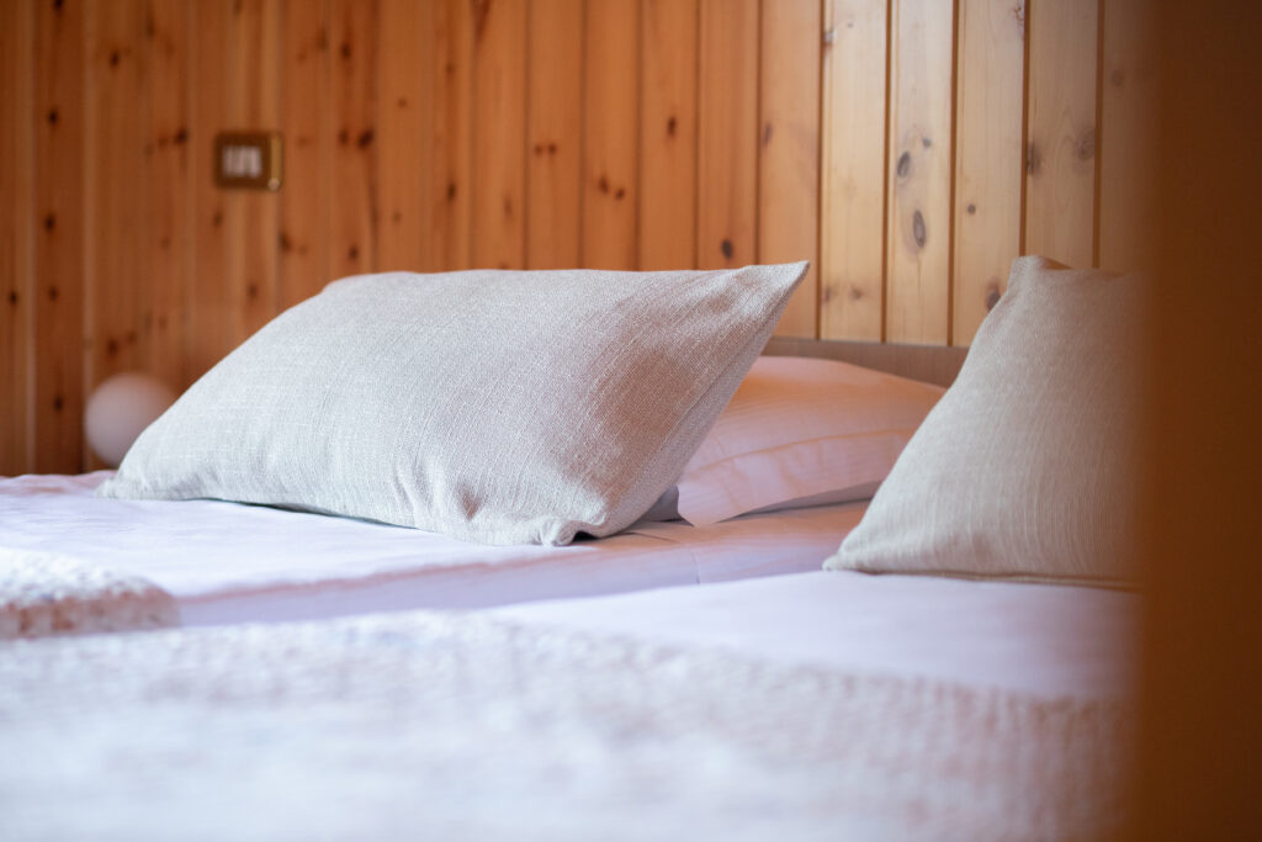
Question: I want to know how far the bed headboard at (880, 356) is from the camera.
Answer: 2.1 m, roughly.

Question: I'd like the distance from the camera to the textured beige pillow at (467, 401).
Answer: Depth: 1.7 m.

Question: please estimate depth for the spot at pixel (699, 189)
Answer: Estimated at 2.3 m.

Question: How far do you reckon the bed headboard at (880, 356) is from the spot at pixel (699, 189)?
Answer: The distance is about 0.3 m.

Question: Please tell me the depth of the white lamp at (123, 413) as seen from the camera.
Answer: 2.5 m or so.

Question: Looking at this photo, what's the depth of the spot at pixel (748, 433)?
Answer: About 1.8 m.

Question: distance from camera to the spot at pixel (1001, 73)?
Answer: That's 2.0 m.

